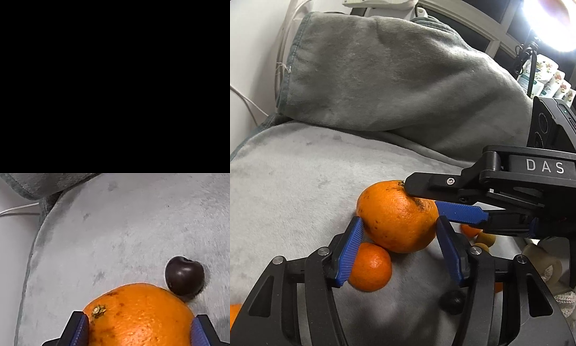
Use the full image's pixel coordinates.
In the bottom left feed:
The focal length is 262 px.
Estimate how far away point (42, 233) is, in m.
0.32
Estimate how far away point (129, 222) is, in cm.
21.8
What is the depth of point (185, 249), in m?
0.17
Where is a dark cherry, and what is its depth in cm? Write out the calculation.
Position in the image: (184, 275)
Opposite edges: (166, 264), (202, 289)
Span in pixels = √((202 - 166)² + (289 - 264)²) = 44 px
Actual span ≈ 2.6 cm
Distance from the camera = focal length · actual span / span in pixels = 262 · 2.6 / 44 = 15.5 cm
